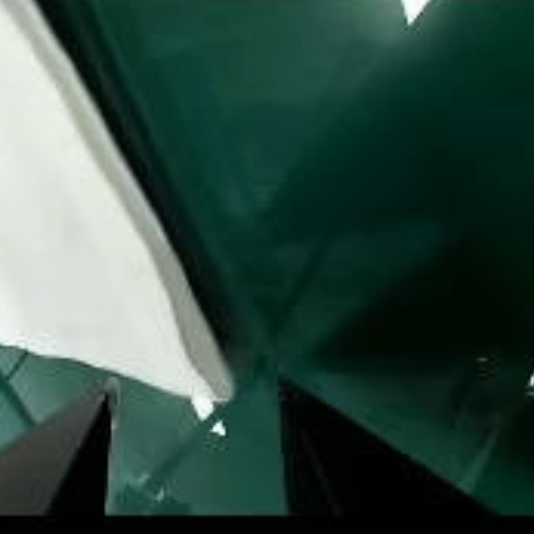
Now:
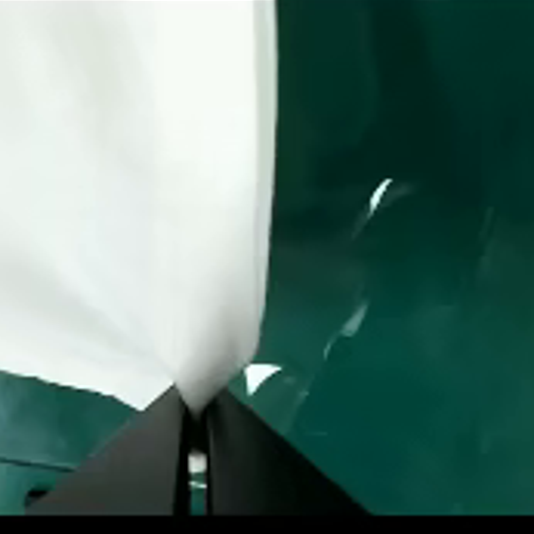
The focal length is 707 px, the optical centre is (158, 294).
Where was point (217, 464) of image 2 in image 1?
on the gripper
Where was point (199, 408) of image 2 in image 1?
on the gripper
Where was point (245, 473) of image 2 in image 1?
on the gripper
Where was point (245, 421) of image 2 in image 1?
on the gripper
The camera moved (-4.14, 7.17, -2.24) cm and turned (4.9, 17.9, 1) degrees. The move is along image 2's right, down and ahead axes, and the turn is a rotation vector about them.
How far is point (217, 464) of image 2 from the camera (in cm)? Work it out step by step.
In image 1: it moves with the camera, so can't triangulate
Estimated depth ≈ 12.9 cm
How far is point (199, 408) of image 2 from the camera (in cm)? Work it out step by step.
In image 1: it moves with the camera, so can't triangulate
Estimated depth ≈ 15.1 cm
